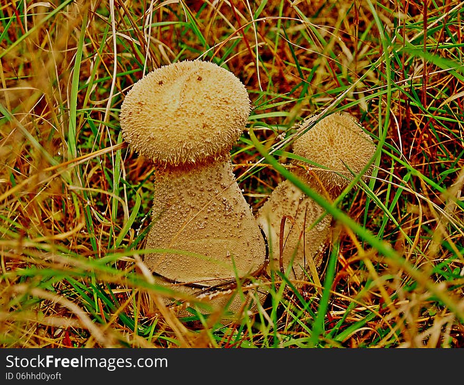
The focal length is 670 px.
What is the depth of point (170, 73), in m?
0.27
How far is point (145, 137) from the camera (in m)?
0.26
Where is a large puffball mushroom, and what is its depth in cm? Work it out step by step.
Location: (194, 173)
Opposite edges: (177, 64), (210, 285)
Apparent size = sqrt((210 - 177)^2 + (285 - 64)^2) = 223 px
Actual size: about 9.3 cm
Distance from the camera = focal length * actual size / apparent size = 670 * 9.3 / 223 = 27.9 cm
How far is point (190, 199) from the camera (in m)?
0.28
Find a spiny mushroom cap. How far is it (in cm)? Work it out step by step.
Location: (185, 113)
Opposite edges: (122, 128), (248, 97)
Apparent size = sqrt((248 - 122)^2 + (128 - 97)^2) = 130 px
Actual size: about 5.1 cm
Distance from the camera = focal length * actual size / apparent size = 670 * 5.1 / 130 = 26.3 cm
